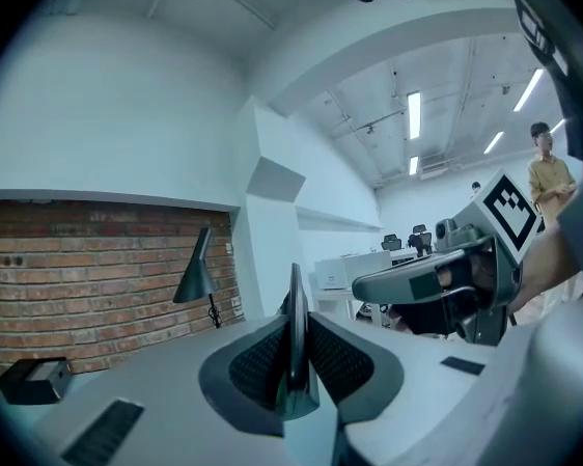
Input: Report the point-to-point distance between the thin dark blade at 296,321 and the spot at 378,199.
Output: 5538 millimeters
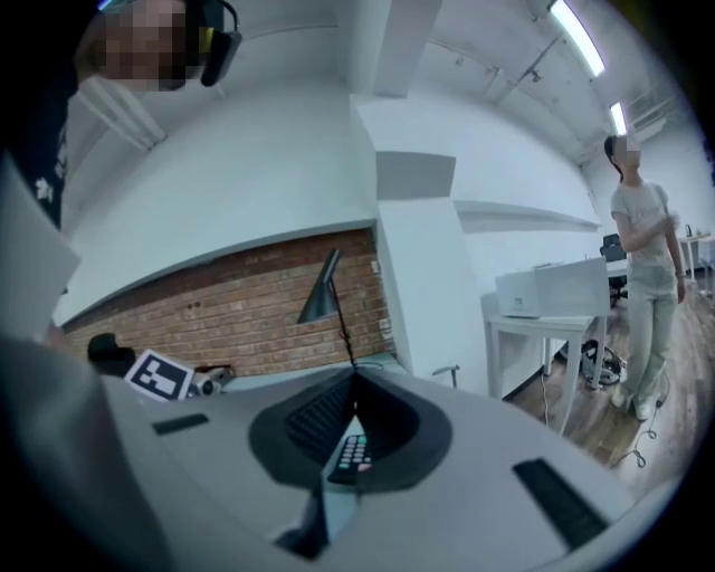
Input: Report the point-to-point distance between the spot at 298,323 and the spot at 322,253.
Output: 420 millimeters
